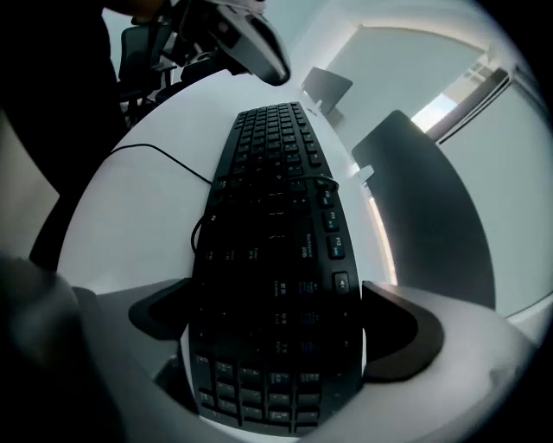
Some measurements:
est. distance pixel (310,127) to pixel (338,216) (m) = 0.14
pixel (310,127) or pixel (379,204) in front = pixel (310,127)
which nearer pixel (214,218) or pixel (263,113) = pixel (214,218)
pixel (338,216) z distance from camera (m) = 0.11
